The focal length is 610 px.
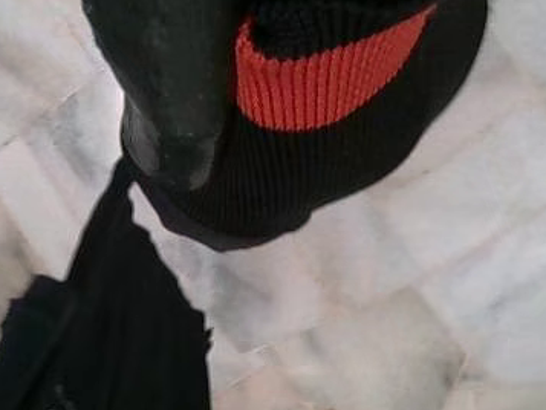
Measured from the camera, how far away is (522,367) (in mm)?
1051

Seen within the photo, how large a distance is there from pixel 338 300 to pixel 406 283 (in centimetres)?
11.0

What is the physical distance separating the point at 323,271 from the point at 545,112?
1.252 ft

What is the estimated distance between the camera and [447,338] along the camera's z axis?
1.038 metres

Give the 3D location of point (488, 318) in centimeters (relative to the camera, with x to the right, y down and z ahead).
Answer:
(33.4, 17.9, 100.9)

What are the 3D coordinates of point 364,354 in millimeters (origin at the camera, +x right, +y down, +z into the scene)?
(156, 256, 1078)

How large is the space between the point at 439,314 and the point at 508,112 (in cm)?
34.1

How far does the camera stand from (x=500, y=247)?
0.943 meters

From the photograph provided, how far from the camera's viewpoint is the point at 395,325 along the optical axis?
103.8 cm

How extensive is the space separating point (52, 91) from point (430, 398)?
0.821m

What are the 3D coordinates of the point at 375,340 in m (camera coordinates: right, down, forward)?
(0.170, 0.228, 1.059)

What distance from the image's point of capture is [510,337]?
1023mm

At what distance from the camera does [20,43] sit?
2.844ft

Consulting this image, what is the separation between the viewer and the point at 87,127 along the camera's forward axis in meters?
0.922

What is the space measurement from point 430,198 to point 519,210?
0.120 meters

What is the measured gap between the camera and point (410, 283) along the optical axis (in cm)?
99.3

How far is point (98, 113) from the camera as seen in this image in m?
0.909

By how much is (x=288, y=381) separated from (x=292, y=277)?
0.242 meters
